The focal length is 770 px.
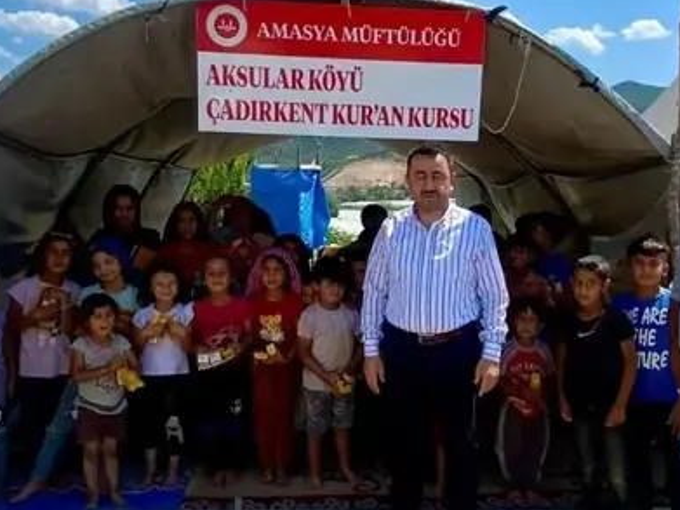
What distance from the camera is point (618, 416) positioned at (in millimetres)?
3991

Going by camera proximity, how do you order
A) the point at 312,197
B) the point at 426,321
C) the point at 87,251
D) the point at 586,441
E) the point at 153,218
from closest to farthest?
the point at 426,321
the point at 586,441
the point at 87,251
the point at 153,218
the point at 312,197

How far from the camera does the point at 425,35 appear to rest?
14.5ft

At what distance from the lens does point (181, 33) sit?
15.6 ft

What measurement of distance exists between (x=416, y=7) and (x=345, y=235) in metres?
18.6

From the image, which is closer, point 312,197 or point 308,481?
point 308,481

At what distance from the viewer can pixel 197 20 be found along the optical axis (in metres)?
4.36

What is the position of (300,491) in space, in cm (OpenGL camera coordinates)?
(-23, -139, -458)

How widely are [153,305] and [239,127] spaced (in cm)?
115

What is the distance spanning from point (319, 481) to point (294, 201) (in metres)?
10.9

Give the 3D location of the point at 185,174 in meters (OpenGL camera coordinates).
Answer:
(-2.10, 1.09, -10.58)

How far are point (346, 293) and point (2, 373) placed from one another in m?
2.06

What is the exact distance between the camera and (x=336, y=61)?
443cm

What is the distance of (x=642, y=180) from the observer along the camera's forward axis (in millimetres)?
5611

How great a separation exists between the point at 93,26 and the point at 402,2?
5.76ft

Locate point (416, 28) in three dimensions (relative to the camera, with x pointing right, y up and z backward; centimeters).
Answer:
(45, 131, -441)

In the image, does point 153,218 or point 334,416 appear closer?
point 334,416

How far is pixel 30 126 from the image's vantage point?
5.55 meters

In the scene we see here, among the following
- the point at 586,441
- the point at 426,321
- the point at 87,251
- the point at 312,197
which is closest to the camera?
the point at 426,321

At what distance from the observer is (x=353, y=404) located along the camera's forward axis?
4722 millimetres

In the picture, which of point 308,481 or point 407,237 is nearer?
point 407,237

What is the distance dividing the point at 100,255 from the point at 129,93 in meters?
1.66

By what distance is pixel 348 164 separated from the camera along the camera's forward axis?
2548 inches
